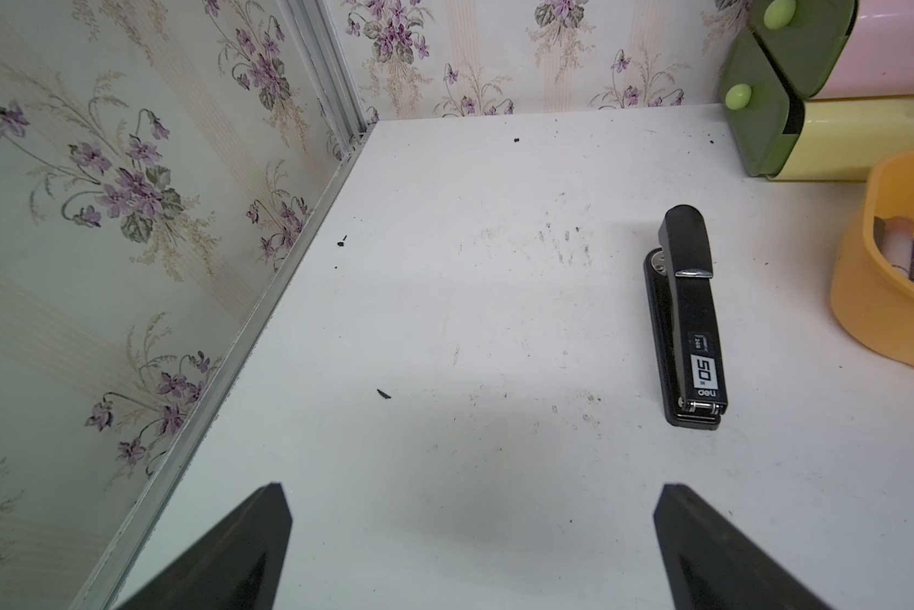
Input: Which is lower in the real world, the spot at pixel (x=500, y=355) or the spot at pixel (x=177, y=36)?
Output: the spot at pixel (x=500, y=355)
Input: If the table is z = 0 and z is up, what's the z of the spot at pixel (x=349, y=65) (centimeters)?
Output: approximately 6.9 cm
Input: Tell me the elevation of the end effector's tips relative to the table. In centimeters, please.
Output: approximately 15.2 cm
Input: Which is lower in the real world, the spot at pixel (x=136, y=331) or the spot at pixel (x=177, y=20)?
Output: the spot at pixel (x=136, y=331)
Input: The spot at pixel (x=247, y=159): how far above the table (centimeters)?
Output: approximately 6.2 cm
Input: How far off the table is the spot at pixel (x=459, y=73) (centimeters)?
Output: approximately 4.5 cm
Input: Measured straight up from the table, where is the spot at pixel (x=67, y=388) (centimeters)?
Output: approximately 5.3 cm
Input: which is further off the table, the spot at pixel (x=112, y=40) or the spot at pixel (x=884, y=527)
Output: the spot at pixel (x=112, y=40)
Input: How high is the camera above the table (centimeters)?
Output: approximately 25.7 cm
